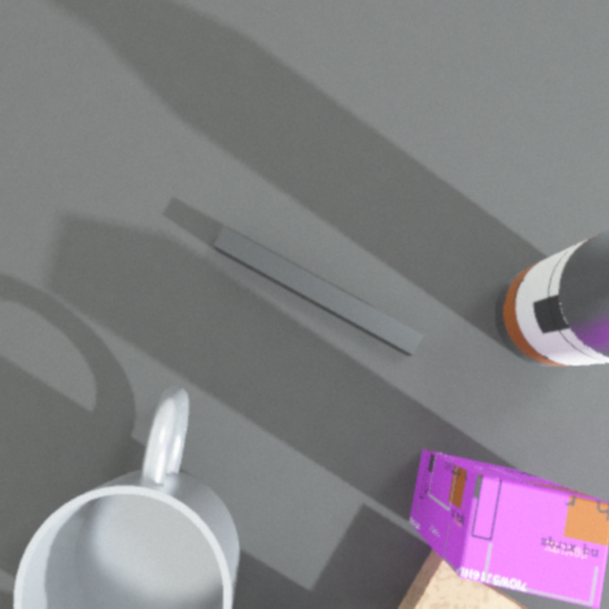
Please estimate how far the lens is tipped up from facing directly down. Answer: 6 degrees
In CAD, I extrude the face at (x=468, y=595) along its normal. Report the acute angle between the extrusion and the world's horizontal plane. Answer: 90 degrees
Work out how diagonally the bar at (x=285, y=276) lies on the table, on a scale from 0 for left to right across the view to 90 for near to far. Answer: 29 degrees
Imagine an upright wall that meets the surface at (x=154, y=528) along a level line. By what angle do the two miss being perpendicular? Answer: 0 degrees
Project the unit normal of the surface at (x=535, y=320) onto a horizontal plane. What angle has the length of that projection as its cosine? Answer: 0 degrees
